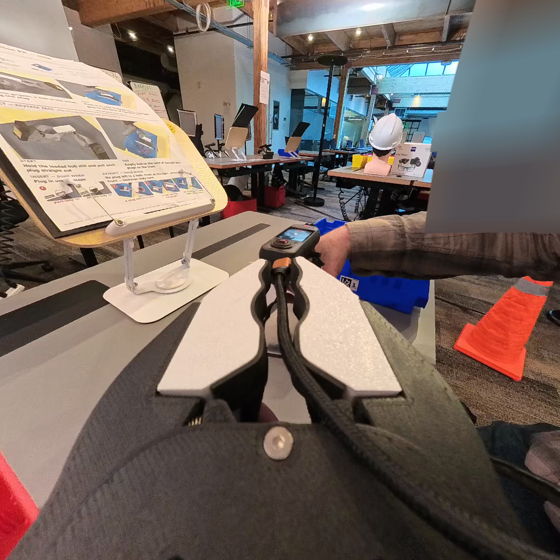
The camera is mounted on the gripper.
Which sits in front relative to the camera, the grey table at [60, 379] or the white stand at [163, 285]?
grey table
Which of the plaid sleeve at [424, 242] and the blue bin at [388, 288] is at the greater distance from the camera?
blue bin
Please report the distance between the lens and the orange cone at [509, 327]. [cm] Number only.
118.6
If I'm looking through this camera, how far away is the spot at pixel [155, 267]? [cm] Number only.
59.6
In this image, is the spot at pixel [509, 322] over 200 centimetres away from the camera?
No.
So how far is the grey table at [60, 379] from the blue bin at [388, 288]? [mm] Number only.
553
